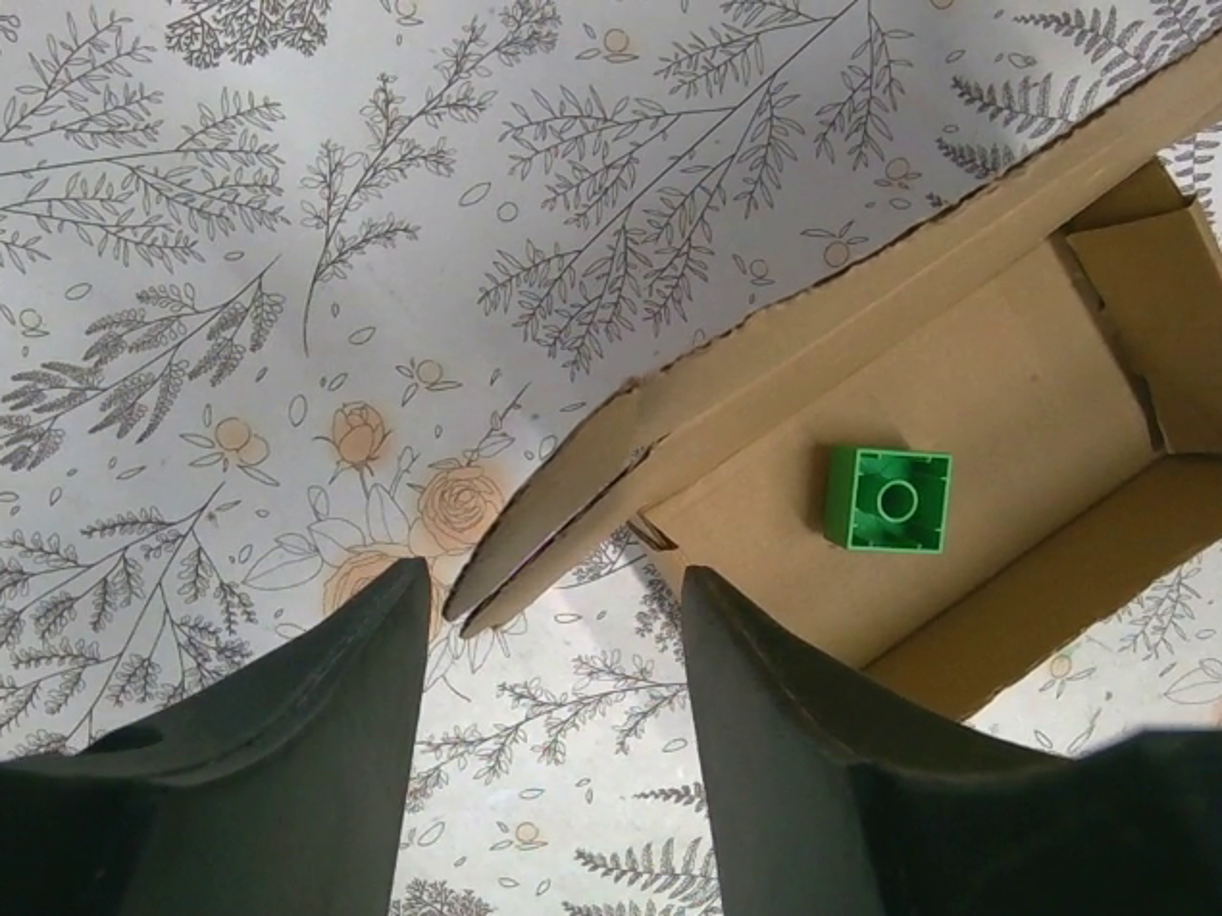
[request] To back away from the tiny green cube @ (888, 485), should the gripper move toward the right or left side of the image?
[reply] left
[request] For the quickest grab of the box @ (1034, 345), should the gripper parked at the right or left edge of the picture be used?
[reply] right
